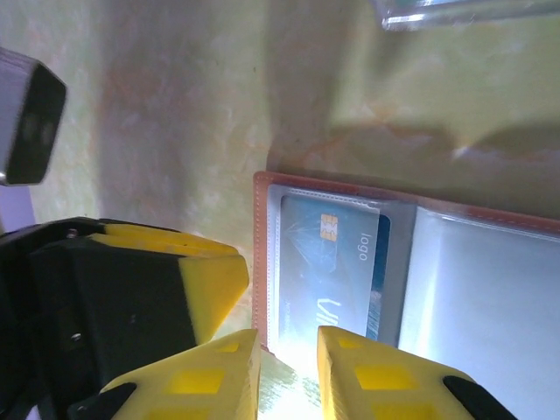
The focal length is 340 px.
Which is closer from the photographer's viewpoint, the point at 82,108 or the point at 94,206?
the point at 82,108

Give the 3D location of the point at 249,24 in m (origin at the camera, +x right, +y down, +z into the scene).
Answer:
(-0.016, -0.092, 0.167)

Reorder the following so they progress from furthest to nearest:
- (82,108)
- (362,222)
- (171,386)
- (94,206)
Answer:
(94,206) > (82,108) > (362,222) > (171,386)

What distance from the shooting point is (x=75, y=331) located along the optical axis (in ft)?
0.378

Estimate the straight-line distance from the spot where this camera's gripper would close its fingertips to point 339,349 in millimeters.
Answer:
21

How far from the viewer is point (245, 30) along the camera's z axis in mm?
169

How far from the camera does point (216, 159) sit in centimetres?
20.2

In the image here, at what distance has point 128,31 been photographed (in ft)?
0.771

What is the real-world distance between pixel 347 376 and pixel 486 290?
0.234 ft

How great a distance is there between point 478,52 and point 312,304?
12.0 cm

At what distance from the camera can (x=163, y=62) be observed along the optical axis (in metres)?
0.216

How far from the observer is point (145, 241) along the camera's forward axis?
146 millimetres

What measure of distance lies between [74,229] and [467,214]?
0.515 feet

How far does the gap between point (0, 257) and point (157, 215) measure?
15.7cm

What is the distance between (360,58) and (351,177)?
0.158ft

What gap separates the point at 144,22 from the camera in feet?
0.724

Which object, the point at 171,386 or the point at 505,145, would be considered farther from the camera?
the point at 505,145

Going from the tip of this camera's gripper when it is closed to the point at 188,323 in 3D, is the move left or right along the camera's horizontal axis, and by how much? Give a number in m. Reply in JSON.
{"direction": "left", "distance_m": 0.036}

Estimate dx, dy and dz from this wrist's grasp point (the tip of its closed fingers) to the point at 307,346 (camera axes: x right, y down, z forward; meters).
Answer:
(0.011, 0.031, 0.076)

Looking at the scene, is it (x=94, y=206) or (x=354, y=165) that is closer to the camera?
(x=354, y=165)

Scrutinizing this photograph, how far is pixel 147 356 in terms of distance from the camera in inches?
4.70

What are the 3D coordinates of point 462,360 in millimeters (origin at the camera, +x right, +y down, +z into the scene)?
(64, 53, 120)

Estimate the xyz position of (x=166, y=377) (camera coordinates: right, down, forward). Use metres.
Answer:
(-0.023, 0.033, 0.067)

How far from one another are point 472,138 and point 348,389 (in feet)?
0.315

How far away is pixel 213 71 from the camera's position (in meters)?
0.189

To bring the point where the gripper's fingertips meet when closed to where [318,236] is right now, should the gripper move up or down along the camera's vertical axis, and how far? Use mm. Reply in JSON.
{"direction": "up", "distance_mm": 25}

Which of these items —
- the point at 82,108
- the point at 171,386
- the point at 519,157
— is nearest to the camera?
the point at 171,386
